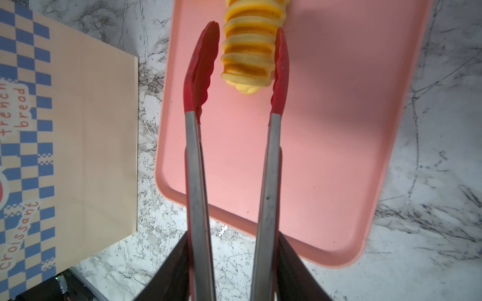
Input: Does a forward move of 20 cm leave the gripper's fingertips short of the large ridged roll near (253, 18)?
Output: No
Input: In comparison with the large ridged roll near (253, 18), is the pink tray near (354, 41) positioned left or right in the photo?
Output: right
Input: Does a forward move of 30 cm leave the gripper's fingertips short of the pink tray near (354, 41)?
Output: No
